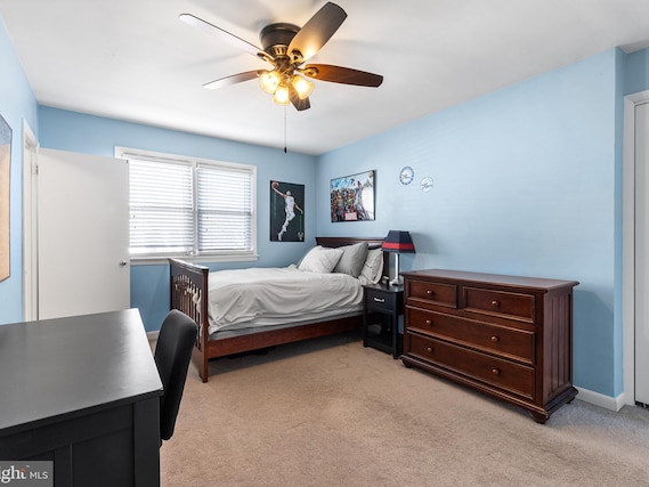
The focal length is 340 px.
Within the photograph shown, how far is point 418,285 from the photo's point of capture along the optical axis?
9.64ft

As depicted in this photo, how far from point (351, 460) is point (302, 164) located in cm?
413

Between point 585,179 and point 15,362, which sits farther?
point 585,179

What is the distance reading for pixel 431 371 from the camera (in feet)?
9.08

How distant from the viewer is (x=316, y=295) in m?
3.42

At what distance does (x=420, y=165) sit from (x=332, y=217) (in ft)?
5.37

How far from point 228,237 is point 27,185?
2046mm

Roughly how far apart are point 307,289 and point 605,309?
7.82 ft

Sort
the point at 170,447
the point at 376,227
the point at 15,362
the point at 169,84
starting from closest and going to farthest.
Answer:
1. the point at 15,362
2. the point at 170,447
3. the point at 169,84
4. the point at 376,227

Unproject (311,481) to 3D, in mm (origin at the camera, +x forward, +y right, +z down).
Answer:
(1653, -58, 1159)

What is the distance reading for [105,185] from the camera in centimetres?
350

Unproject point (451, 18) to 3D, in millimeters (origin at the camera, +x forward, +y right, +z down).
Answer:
(1945, 741, -1310)

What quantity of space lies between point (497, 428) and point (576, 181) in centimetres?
180

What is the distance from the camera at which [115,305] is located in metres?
3.53

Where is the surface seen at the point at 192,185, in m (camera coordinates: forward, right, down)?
(4.26, -1.62, -0.72)

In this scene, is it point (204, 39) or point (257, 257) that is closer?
point (204, 39)

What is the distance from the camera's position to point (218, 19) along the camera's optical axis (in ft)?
6.60

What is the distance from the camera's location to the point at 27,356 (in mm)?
1190

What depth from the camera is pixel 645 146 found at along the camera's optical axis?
225cm

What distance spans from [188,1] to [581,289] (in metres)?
3.11

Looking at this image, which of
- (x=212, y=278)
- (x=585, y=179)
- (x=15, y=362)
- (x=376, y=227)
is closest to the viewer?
(x=15, y=362)

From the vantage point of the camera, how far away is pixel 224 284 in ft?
9.97
